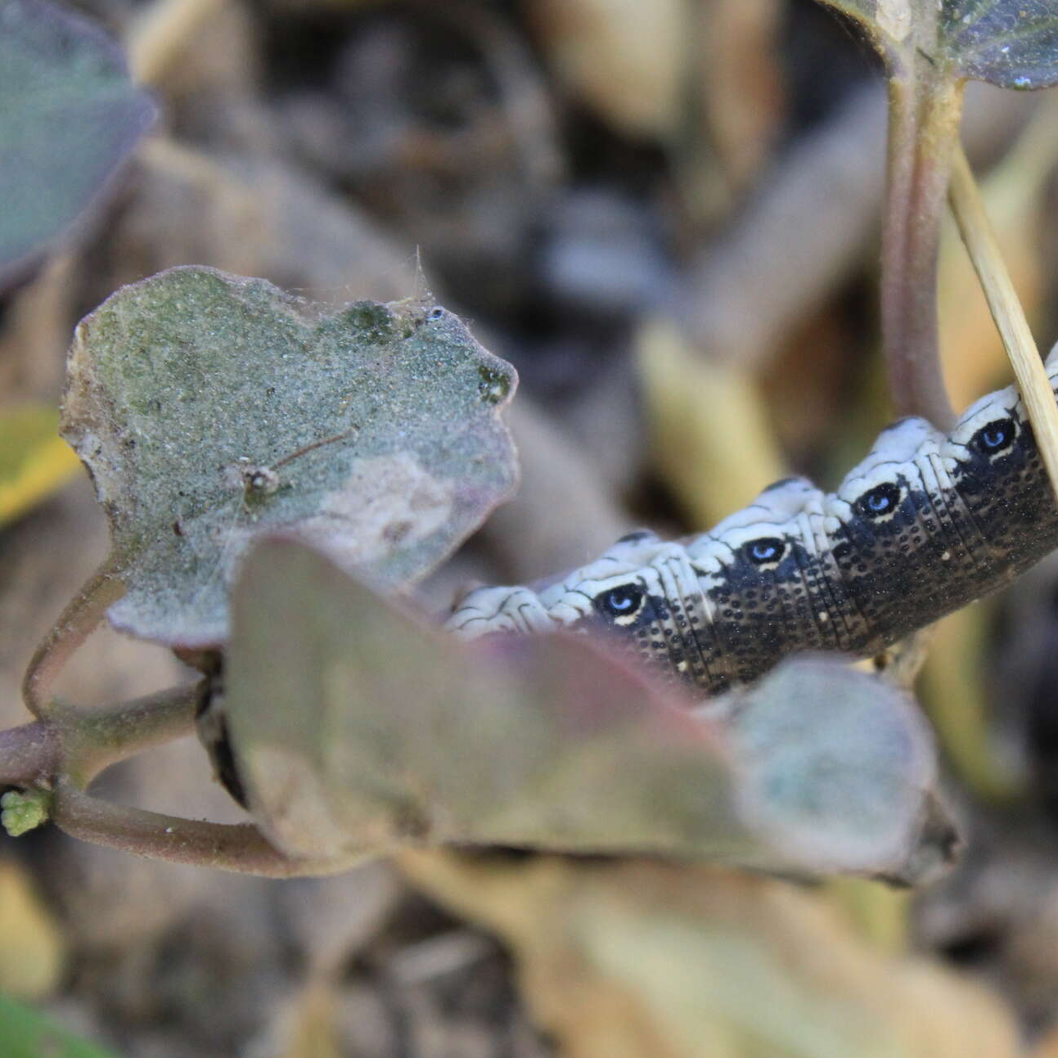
Length of the dark green leaf at pixel (547,740) (longest side)?
=> Looks like 3.6 cm.
